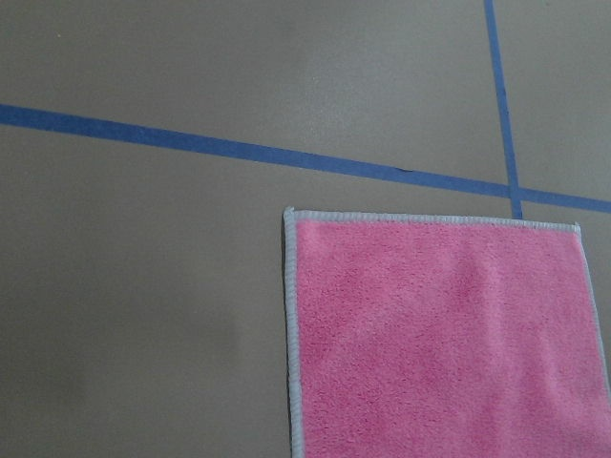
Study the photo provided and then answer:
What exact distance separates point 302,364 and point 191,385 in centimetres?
5.8

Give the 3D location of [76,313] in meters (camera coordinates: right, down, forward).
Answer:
(-0.105, 0.038, 0.204)

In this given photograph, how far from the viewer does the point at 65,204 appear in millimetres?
211

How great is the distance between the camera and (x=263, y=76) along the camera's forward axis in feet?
0.873

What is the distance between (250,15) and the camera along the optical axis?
0.271m

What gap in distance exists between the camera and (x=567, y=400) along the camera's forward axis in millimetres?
297

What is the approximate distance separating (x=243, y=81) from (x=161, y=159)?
0.070 m

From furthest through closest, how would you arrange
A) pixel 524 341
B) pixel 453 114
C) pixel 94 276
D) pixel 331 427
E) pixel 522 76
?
1. pixel 522 76
2. pixel 453 114
3. pixel 524 341
4. pixel 331 427
5. pixel 94 276

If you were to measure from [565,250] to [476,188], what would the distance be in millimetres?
86

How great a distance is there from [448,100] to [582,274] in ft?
0.538

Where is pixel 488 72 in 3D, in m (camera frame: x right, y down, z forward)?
(0.141, -0.123, 0.341)

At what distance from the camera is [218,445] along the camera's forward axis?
216 millimetres

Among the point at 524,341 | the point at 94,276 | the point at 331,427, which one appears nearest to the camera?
the point at 94,276

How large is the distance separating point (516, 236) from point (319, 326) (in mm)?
163

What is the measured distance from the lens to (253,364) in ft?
0.753

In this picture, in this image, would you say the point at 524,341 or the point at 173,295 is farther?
the point at 524,341

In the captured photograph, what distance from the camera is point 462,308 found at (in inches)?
11.05

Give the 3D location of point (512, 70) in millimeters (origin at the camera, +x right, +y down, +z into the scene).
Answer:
(164, -128, 352)

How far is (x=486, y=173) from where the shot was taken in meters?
0.318

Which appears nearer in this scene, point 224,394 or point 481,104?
point 224,394

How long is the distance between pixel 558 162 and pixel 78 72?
0.341 meters

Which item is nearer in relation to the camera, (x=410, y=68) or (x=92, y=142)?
(x=92, y=142)

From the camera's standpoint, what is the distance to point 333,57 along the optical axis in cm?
28.9
